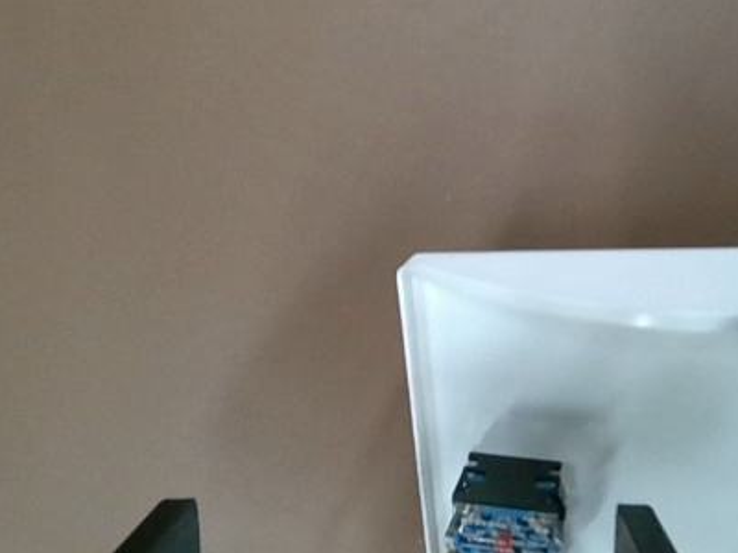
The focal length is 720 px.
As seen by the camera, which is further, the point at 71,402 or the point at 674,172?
the point at 71,402

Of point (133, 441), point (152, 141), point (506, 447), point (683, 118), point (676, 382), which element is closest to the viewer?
point (676, 382)

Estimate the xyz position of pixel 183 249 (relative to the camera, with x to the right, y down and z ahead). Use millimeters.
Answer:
(-105, -16, 424)

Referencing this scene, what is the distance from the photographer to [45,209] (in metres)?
0.442

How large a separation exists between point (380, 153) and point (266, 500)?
239 mm

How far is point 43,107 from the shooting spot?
0.419 metres

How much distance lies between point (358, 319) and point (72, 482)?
247 millimetres

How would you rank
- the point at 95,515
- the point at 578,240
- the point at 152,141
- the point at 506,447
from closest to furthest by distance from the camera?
the point at 506,447 < the point at 578,240 < the point at 152,141 < the point at 95,515

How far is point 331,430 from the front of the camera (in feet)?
1.435

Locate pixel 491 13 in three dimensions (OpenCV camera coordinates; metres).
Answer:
(0.058, -0.125, 0.332)

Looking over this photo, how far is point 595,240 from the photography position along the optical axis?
353 millimetres

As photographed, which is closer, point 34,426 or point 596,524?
point 596,524

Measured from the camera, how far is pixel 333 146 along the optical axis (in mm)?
378

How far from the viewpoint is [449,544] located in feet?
0.729

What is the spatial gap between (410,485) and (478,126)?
8.67 inches

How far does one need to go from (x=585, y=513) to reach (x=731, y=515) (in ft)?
0.155

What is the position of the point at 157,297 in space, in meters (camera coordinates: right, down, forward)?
(-0.123, 0.012, 0.441)

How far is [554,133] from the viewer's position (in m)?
0.342

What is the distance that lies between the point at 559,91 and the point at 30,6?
0.934 feet

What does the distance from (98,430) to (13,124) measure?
7.77 inches

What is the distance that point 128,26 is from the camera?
389 millimetres

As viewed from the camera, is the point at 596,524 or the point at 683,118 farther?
the point at 683,118

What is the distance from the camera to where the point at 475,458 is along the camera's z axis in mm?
237
